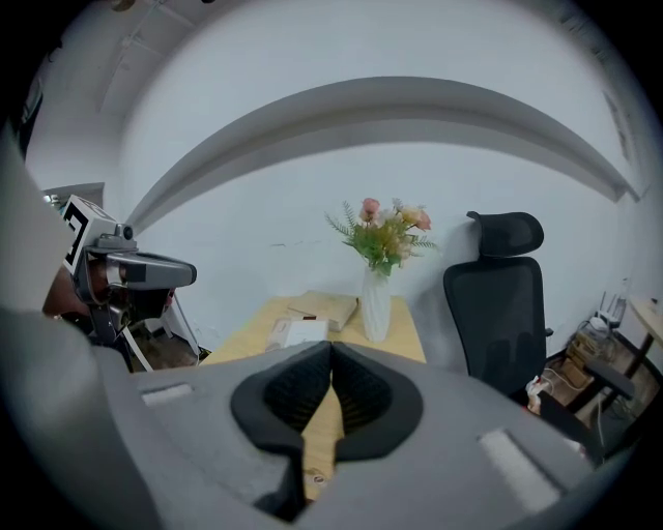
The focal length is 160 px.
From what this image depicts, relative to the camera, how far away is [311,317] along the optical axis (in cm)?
43.0

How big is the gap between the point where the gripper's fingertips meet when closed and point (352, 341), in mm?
356

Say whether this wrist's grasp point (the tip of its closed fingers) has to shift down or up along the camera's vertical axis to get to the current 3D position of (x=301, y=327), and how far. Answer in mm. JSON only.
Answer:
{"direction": "down", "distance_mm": 121}

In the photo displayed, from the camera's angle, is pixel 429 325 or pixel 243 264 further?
pixel 243 264

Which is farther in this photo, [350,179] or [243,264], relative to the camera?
[243,264]

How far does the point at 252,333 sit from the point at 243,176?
67.9 cm

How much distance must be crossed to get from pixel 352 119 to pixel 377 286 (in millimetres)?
602

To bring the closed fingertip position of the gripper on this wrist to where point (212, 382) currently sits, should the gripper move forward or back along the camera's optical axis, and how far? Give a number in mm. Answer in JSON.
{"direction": "back", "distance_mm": 59}

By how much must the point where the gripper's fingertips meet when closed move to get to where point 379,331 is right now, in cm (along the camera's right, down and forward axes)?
(12.9, 12.2, 26.7)

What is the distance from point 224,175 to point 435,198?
3.131ft

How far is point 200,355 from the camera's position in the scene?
3.795 feet

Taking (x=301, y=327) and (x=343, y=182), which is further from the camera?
(x=343, y=182)

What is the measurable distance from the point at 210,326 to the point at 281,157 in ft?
4.234

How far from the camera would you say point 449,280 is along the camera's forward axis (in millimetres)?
424

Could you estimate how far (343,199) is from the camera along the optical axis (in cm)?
56.1

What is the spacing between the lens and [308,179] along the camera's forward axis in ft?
1.854

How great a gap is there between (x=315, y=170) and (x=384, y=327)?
23.18 inches

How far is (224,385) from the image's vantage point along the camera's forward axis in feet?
0.155

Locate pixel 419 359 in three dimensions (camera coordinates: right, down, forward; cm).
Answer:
(20.8, 23.0, 31.1)

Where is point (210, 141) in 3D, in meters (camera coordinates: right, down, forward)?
(-0.512, -0.518, 0.457)

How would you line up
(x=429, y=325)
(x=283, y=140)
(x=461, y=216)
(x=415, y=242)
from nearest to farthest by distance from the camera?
1. (x=415, y=242)
2. (x=461, y=216)
3. (x=283, y=140)
4. (x=429, y=325)

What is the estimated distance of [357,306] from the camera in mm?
575

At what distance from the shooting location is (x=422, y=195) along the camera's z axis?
0.492m

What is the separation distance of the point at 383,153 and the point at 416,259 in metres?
0.413

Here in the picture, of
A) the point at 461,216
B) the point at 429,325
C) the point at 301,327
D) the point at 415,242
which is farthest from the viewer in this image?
the point at 429,325

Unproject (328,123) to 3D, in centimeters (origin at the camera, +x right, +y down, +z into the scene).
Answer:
(-1.2, -53.7, 48.0)

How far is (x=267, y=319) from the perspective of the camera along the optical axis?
571 millimetres
